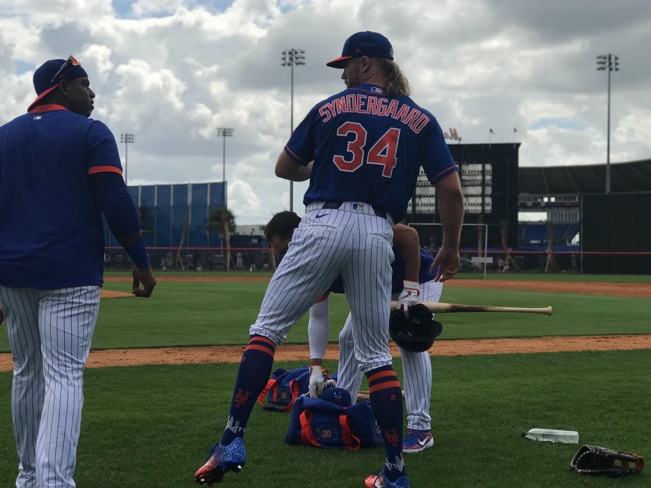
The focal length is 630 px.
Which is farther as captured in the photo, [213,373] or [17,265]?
[213,373]

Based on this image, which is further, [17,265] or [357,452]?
[357,452]

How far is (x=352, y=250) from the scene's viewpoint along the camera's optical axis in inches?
107

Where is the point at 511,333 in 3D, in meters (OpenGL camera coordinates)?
(2.79, -1.35, -9.47)

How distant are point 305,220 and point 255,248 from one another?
40.6m

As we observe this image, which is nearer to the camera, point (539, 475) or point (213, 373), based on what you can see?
point (539, 475)

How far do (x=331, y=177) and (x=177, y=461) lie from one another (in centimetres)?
167

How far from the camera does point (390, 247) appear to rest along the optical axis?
9.33 ft

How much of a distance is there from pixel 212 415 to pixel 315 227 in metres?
2.04

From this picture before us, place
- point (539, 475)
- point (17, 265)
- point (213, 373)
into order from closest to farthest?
point (17, 265) → point (539, 475) → point (213, 373)

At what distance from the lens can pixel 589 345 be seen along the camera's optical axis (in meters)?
8.36

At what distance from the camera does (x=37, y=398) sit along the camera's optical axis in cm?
265

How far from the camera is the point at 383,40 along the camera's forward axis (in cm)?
299

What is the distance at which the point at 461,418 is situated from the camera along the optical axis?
4.25 m

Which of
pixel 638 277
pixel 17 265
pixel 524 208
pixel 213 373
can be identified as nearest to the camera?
pixel 17 265

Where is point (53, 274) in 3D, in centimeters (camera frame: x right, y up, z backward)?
(-103, -12, -239)

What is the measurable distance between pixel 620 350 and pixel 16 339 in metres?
7.13

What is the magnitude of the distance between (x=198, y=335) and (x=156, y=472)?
6070 millimetres

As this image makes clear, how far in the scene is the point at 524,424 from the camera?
4.05 m

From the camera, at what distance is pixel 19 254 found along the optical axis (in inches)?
94.9

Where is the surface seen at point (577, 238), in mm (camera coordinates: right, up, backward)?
(25733, 525, -64580)

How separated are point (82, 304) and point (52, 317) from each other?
12 cm

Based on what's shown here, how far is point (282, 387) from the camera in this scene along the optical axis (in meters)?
4.59
